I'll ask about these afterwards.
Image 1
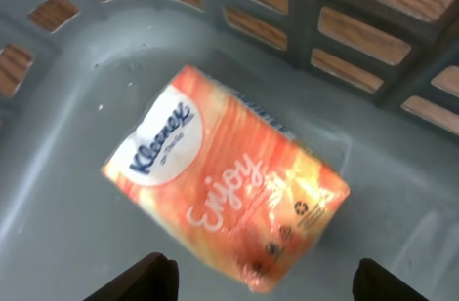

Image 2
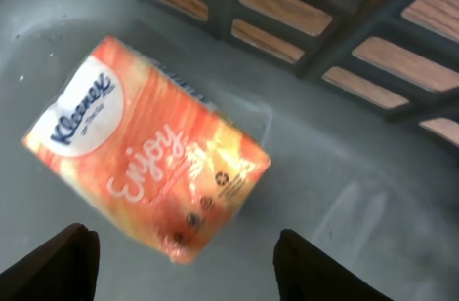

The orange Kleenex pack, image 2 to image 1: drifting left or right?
right

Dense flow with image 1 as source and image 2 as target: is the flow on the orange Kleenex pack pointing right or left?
left

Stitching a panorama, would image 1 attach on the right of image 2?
no

